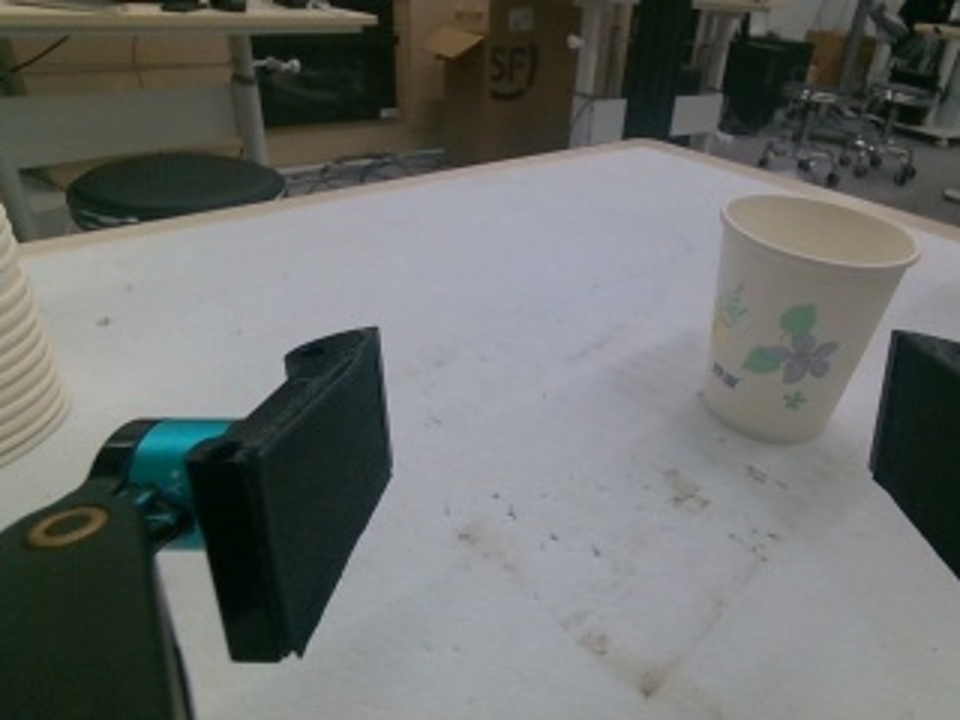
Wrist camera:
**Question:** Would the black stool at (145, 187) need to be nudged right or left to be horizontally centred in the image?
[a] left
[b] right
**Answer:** b

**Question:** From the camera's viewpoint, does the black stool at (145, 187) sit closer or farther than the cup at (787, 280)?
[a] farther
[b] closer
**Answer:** a

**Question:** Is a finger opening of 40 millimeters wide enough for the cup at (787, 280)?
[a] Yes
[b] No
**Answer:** b

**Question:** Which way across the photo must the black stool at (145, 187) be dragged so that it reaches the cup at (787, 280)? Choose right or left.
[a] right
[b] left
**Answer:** a

